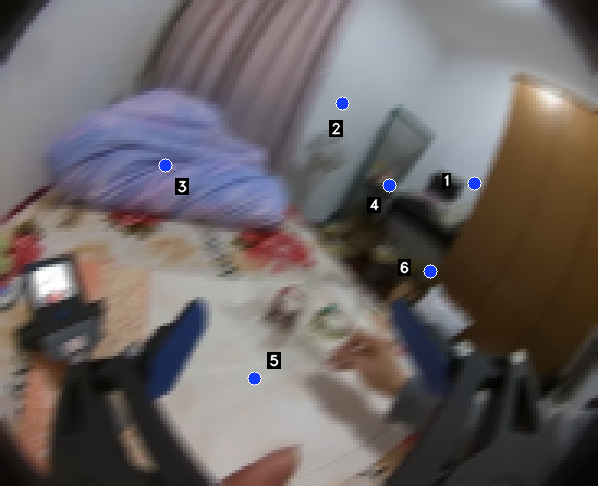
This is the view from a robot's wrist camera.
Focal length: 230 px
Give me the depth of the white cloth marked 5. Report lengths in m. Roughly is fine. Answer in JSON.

{"estimate_m": 0.3}

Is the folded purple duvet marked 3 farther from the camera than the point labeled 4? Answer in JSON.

{"estimate": false}

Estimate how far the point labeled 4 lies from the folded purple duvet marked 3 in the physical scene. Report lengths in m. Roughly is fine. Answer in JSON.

{"estimate_m": 1.7}

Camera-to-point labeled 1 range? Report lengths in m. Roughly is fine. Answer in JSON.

{"estimate_m": 1.6}

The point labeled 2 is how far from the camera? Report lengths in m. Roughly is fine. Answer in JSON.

{"estimate_m": 1.6}

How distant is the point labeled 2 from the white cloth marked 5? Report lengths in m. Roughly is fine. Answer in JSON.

{"estimate_m": 1.9}

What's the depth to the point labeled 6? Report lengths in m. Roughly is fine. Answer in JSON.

{"estimate_m": 1.8}

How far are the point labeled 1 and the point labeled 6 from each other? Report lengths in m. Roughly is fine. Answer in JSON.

{"estimate_m": 0.9}

